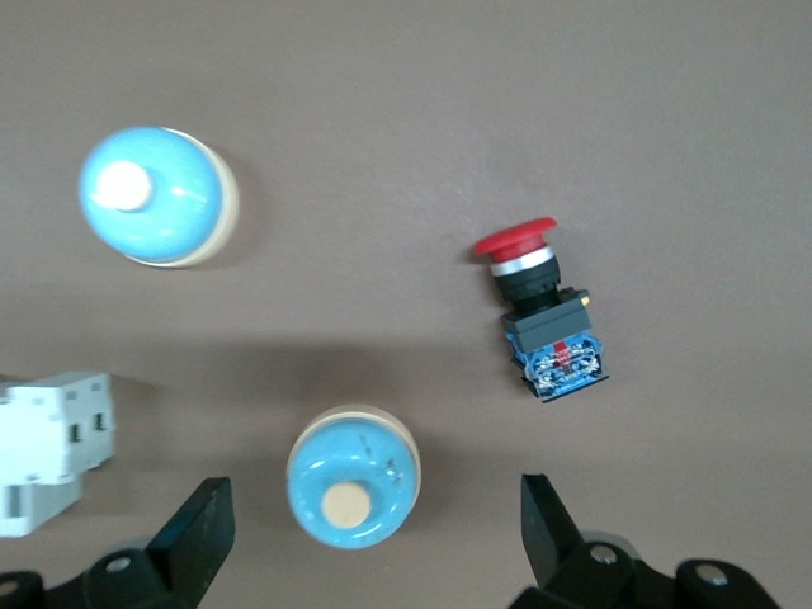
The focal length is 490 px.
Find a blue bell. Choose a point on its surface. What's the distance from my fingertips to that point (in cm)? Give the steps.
Where the fingertips would meet: at (376, 485), depth ≈ 16.4 cm
Blue bell: at (352, 477), depth ≈ 20.8 cm
Forward = object depth - fingertip depth = 20.8 - 16.4 = 4.4 cm
Right of the fingertips ≈ -1.3 cm
Down from the fingertips ≈ 1.3 cm
Distance = √(forward² + right² + down²) = √(4.4² + (-1.3)² + 1.3²) = 4.8 cm
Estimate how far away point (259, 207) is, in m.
0.24
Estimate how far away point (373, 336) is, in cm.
24.2
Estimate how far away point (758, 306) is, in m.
0.24
